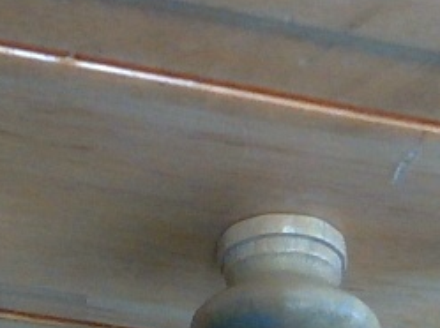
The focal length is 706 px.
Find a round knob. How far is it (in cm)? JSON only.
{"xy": [287, 311], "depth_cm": 8.6}
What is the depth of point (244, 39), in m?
0.074
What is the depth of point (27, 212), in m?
0.102
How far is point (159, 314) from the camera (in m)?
0.125
